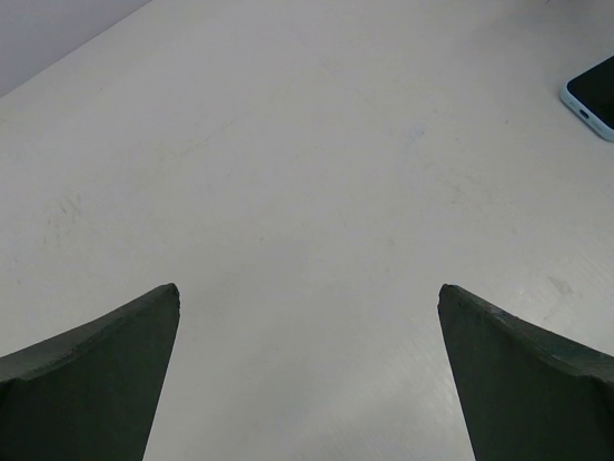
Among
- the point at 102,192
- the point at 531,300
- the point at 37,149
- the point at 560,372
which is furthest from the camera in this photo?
the point at 37,149

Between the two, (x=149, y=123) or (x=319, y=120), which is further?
(x=149, y=123)

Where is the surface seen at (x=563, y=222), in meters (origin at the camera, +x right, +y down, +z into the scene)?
(0.213, -0.007, 0.357)

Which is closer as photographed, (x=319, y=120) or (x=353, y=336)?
(x=353, y=336)

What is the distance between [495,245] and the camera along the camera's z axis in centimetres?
36.2

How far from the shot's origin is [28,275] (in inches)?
17.74

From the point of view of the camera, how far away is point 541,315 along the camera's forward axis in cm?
33.2

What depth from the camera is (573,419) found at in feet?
0.23

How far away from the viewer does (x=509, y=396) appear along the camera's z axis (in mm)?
94

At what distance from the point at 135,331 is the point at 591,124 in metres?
0.42

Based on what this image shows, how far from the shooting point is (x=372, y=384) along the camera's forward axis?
33.7 centimetres

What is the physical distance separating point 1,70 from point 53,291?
0.31 m

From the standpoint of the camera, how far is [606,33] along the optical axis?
0.42 metres

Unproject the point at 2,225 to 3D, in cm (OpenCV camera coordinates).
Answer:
(-33.9, -0.6, 48.6)

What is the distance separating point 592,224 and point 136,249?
413 millimetres

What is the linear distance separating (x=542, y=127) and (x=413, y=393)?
26.5 centimetres

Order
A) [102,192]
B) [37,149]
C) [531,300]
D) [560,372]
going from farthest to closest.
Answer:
1. [37,149]
2. [102,192]
3. [531,300]
4. [560,372]

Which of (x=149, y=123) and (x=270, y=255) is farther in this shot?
(x=149, y=123)

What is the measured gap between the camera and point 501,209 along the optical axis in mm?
373

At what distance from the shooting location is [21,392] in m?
0.07

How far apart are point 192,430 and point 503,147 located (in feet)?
1.20

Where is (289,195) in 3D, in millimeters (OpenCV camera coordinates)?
(-17, -34, 423)

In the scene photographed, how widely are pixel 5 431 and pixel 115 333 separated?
0.04 m
